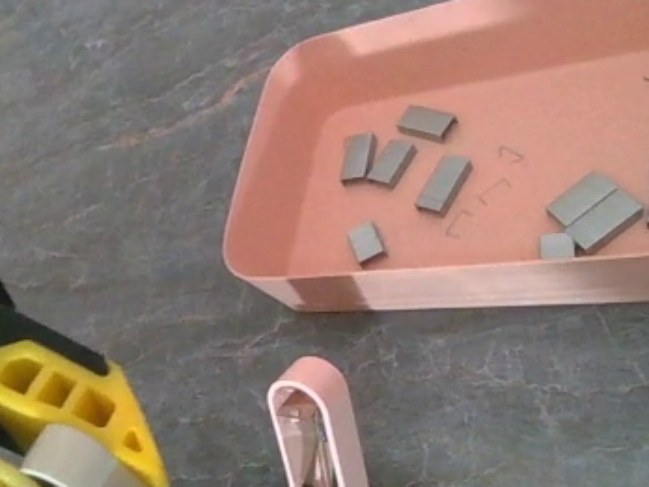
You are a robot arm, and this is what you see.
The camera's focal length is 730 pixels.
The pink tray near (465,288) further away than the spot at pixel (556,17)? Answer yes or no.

No

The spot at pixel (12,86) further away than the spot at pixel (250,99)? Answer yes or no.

Yes

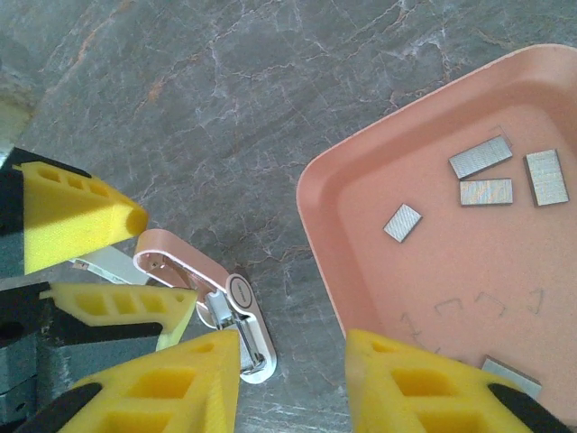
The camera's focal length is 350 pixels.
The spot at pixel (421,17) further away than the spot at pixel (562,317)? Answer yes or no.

Yes

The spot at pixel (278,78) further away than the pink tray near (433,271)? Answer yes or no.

Yes

